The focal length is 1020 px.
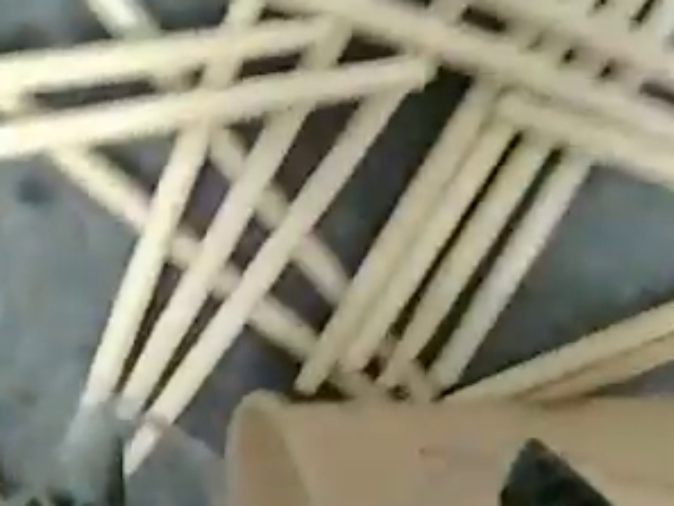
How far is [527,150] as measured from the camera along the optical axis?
0.646ft

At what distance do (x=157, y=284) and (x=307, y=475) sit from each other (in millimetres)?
59

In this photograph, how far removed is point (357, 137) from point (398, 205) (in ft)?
0.059

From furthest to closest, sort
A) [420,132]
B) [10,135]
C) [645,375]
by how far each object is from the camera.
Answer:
[645,375] > [420,132] > [10,135]

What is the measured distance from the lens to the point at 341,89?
0.179m

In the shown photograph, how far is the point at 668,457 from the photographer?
17.6 centimetres

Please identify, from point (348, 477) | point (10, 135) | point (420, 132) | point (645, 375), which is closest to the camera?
point (348, 477)

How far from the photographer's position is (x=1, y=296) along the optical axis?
0.187m

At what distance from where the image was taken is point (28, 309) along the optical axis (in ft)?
0.618

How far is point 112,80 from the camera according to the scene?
0.181m

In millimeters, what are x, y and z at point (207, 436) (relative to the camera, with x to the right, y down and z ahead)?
(-26, 37, 202)

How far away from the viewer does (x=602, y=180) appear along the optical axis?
0.206 metres

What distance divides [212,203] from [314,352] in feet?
0.114

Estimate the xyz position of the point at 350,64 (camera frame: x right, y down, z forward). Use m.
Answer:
(0.002, -0.034, 0.189)

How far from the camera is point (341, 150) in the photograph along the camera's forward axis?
18.7 cm

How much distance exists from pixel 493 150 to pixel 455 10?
0.086 ft

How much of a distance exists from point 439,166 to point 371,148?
13mm

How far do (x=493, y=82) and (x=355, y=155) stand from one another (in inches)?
1.09

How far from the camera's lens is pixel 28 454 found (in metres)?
0.196

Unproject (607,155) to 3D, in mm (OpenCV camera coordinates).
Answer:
(49, -17, 197)

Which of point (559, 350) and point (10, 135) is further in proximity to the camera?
point (559, 350)

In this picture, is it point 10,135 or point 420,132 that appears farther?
point 420,132

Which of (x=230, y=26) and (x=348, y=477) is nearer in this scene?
(x=348, y=477)
